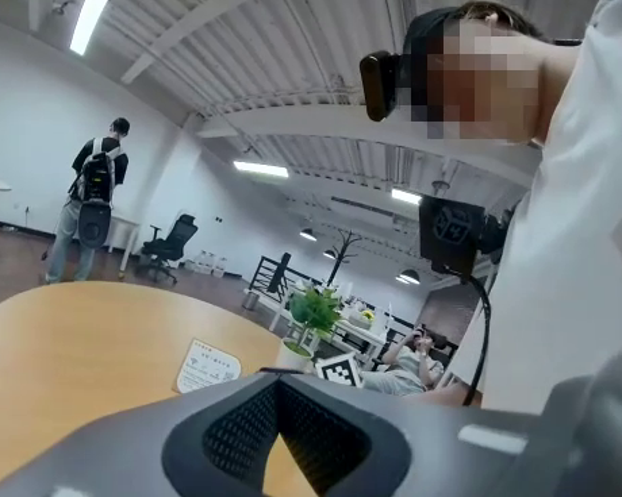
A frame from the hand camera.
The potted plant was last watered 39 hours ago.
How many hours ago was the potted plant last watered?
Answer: The potted plant was last watered 39 hours ago.
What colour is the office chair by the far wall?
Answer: The office chair is black.
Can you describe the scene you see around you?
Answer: I see a large room with white walls and a ribbed ceiling with bright lights, and a round-edged wooden table in front of my gripper. A potted plant, a printed card and a black-and-white marker are nearby, and a person in a white top is close by on the right. Further back, one person stands wearing a backpack and another sits near some cluttered tables.
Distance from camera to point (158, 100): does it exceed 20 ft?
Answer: No
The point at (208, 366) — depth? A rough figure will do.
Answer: 1 ft
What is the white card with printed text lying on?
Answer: The card is lying on the wooden table.
